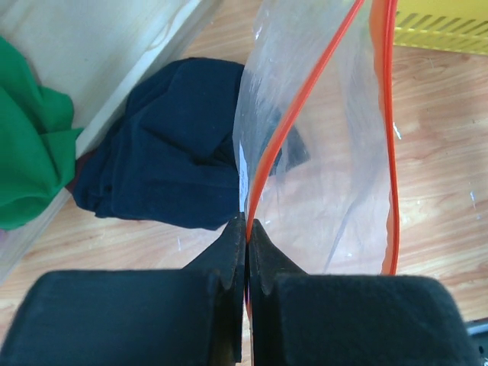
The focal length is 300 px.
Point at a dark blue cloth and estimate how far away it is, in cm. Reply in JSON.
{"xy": [162, 165], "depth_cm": 30.0}
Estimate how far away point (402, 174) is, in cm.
41.8
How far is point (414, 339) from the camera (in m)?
0.030
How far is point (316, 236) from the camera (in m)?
0.545
